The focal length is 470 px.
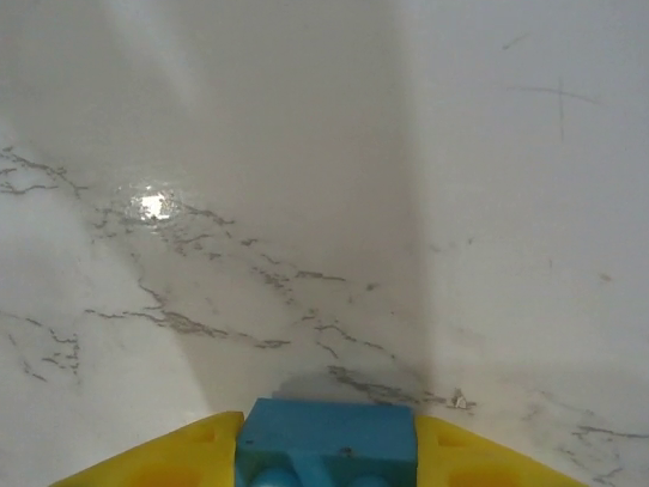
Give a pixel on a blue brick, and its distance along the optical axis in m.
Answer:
[323, 464], 0.076 m

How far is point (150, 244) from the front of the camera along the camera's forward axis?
0.100 meters

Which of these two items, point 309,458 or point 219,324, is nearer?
point 309,458

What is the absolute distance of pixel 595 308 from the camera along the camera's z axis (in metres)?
0.085

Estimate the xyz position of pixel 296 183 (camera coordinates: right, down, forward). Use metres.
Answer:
(-0.006, -0.012, 0.093)

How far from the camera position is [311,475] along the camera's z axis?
0.076 m

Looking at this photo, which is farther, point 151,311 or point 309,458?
point 151,311

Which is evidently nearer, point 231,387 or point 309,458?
point 309,458

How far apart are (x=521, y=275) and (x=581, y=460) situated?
1.49 inches

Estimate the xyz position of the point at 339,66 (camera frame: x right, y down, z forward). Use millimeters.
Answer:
(3, -33, 89)

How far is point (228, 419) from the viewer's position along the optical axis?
0.087 meters

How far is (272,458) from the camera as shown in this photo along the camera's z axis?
76 mm

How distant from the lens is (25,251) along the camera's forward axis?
0.350 feet

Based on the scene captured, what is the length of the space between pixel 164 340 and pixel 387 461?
5.5 cm

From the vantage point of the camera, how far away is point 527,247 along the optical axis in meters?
0.086

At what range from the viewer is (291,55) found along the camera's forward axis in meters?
0.090
